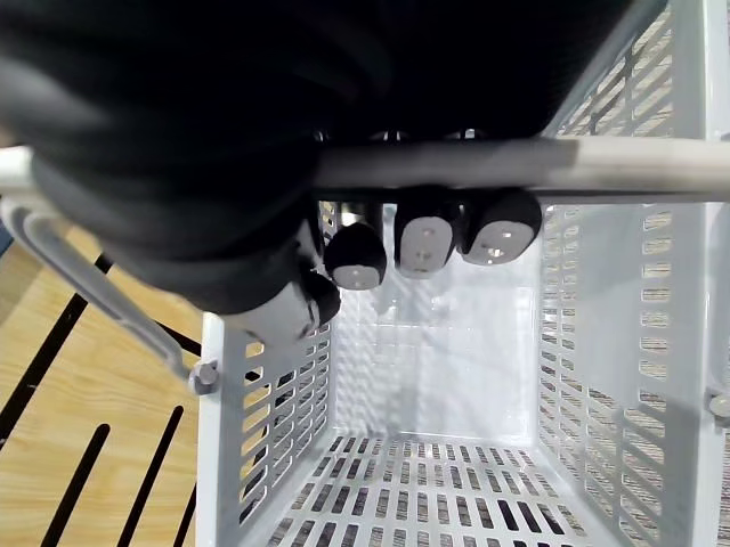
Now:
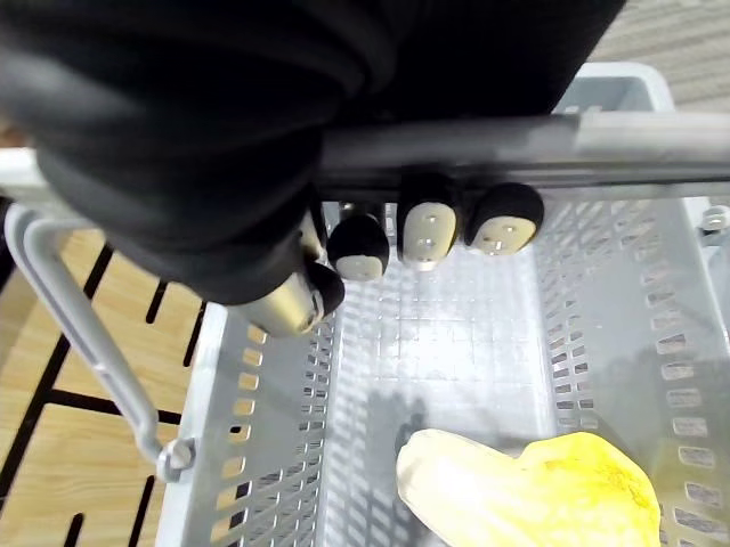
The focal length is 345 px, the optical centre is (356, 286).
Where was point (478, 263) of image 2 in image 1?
hidden
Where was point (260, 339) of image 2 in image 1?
hidden
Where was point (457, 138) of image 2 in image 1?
moved
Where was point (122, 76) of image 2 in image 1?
on the gripper
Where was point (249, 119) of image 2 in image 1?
on the gripper
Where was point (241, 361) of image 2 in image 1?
hidden
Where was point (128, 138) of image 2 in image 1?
on the gripper
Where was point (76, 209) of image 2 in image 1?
on the gripper
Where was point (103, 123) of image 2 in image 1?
on the gripper
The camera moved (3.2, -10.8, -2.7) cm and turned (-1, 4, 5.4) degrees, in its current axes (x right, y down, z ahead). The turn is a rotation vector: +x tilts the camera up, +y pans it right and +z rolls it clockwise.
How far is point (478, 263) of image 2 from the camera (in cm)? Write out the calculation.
Same point in image 1: hidden, so can't triangulate
Depth by eye ~ 35.8 cm
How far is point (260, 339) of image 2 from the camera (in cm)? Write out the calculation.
Same point in image 1: hidden, so can't triangulate
Depth by eye ~ 21.5 cm
